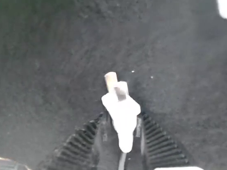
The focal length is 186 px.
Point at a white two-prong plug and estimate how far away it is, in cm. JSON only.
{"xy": [119, 109], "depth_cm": 10.8}
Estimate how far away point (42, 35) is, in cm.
9.6
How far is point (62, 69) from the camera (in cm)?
10.5
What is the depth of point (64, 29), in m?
0.095
